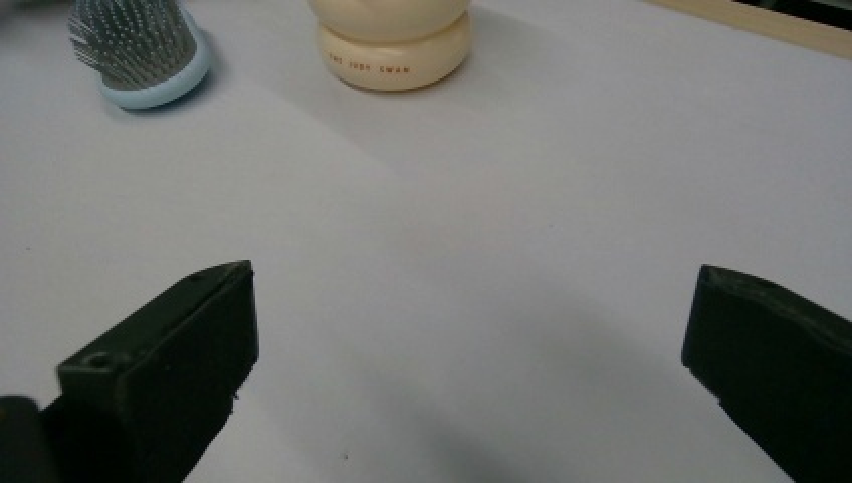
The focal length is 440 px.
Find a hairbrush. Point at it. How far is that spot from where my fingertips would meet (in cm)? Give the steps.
Where the fingertips would meet: pixel (460, 267), depth ≈ 11.2 cm
Hairbrush: pixel (137, 39), depth ≈ 28.1 cm
Forward = object depth − fingertip depth = 28.1 − 11.2 = 16.9 cm
Right of the fingertips ≈ -19.6 cm
Down from the fingertips ≈ -13.8 cm
Distance = √(forward² + right² + down²) = √(16.9² + (-19.6)² + (-13.8)²) = 29.3 cm
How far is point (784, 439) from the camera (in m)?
0.070
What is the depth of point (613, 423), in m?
0.156
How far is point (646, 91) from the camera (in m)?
0.273
